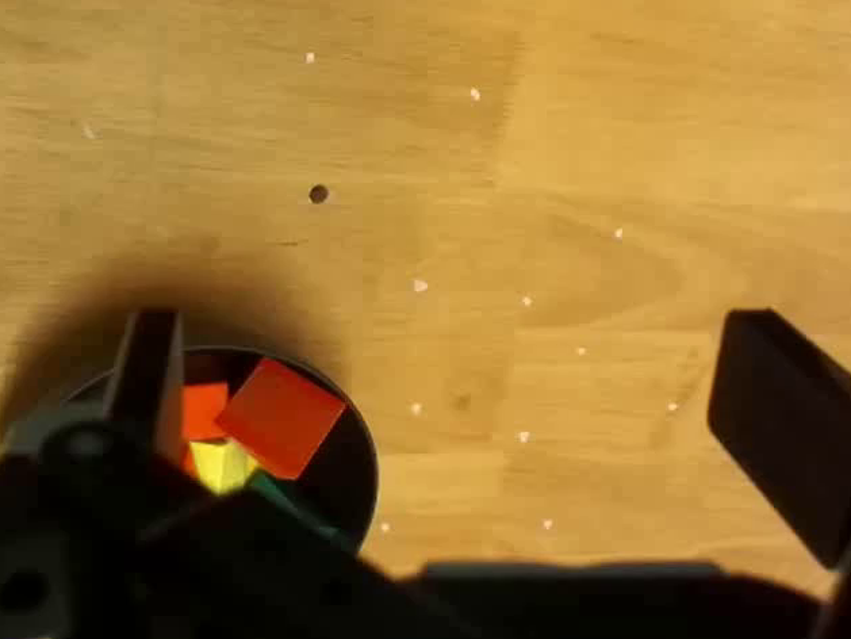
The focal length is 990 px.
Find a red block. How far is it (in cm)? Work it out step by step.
Location: (279, 419)
Edges: (237, 391), (318, 445)
Apparent size = sqrt((318 - 237)**2 + (445 - 391)**2) = 97 px
Real size ~ 4.4 cm
Distance from the camera = focal length * real size / apparent size = 990 * 4.4 / 97 = 44.9 cm
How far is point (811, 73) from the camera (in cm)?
50.6
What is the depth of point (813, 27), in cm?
49.6
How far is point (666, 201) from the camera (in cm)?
51.5
